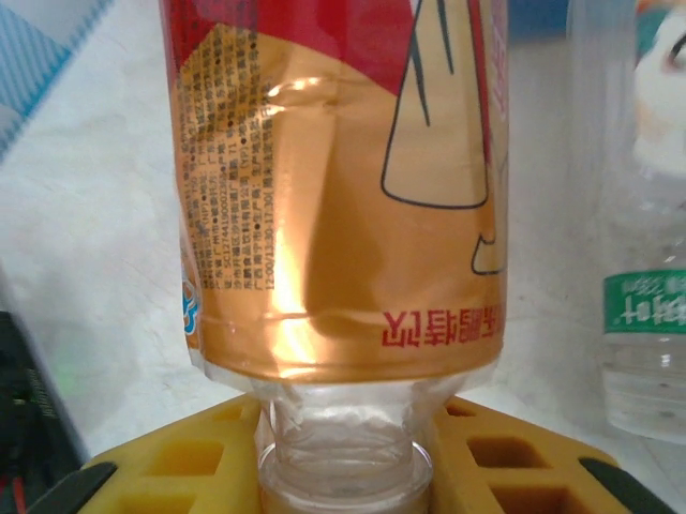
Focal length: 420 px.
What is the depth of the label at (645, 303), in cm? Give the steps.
Real span ≈ 1.7 cm
Endpoints: (645, 272), (645, 332)
Apparent span = 332 − 272 = 60 px
Depth = focal length × real span / apparent span = 420 × 1.7 / 60 = 11.9 cm
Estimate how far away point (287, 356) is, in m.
0.055
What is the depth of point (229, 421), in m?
0.077
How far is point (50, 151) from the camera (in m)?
0.378
